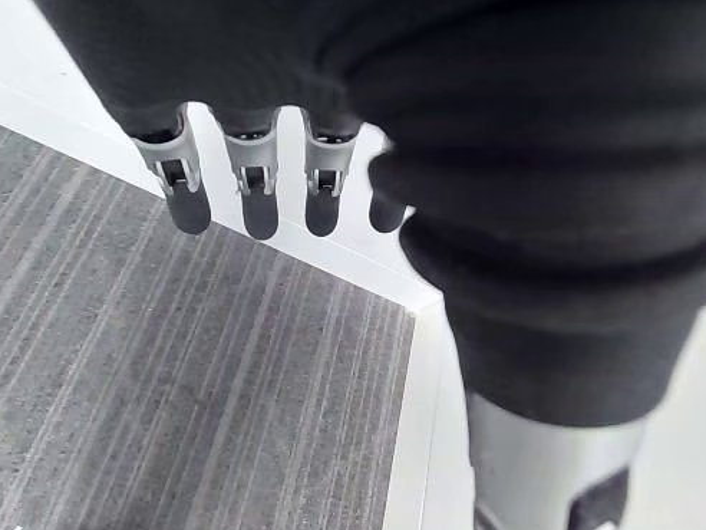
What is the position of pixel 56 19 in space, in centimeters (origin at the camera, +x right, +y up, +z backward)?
(-4.5, 3.7, -6.4)

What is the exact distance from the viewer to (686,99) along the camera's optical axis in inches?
1.68

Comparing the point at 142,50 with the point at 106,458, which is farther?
the point at 106,458

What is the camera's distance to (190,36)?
6.3 cm

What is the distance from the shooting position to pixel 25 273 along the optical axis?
1.609 ft

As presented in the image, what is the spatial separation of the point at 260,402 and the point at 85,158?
0.393 metres

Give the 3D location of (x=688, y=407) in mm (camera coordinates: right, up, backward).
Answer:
(273, -115, -361)

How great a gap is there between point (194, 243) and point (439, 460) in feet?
1.422

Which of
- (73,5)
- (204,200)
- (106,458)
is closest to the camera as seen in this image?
(73,5)

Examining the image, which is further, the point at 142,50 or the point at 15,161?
the point at 15,161

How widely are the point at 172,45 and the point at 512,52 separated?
0.050 meters

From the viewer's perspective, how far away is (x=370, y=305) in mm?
657

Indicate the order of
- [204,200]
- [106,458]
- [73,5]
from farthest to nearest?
[106,458]
[204,200]
[73,5]

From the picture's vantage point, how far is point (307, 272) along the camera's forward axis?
2.071 ft

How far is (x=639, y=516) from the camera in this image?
365mm

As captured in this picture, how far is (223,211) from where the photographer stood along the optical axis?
62.3 centimetres

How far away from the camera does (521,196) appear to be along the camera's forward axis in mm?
50

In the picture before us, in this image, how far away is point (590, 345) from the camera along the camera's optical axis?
0.056 meters

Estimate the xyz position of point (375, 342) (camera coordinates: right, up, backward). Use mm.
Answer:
(33, -113, -644)

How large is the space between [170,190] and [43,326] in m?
0.445

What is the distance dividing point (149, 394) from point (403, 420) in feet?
1.144

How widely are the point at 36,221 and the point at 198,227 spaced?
452 mm

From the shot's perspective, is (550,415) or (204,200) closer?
(550,415)
